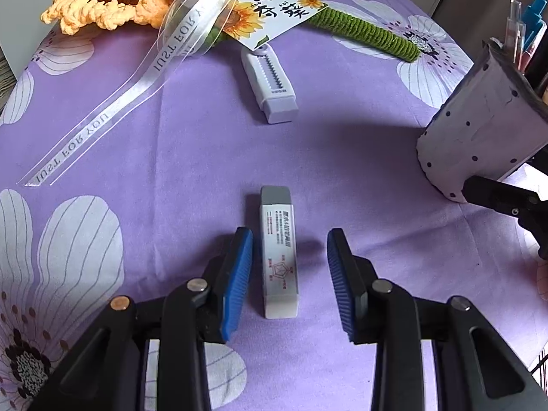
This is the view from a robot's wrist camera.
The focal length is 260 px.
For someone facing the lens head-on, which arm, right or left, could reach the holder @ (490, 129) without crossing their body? Left
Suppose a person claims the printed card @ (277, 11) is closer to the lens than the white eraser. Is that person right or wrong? Wrong
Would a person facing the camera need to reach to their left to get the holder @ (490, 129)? Yes
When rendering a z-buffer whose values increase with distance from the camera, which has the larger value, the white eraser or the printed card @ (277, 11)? The printed card
